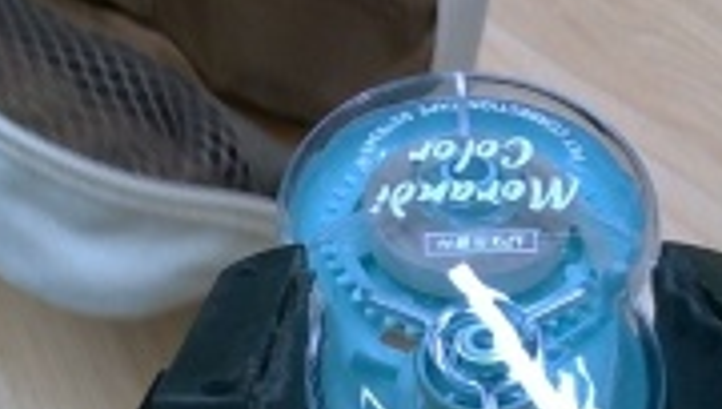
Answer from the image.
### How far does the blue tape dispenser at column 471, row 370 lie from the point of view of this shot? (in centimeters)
8.5

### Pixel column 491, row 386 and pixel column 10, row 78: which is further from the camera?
pixel column 10, row 78

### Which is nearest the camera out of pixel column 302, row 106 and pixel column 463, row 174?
pixel column 463, row 174

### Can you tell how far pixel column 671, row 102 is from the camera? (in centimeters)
27.4

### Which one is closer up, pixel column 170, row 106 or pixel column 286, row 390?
pixel column 286, row 390

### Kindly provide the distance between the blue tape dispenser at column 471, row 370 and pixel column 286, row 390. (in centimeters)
2.0

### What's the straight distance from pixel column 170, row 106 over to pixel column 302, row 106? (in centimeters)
6.5

